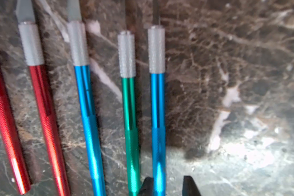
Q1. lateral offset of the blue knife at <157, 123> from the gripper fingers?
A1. 0.5 centimeters to the left

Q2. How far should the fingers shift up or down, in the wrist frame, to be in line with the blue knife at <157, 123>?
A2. 2.7 centimeters up

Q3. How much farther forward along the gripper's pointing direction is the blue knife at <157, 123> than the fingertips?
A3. 1.5 centimeters

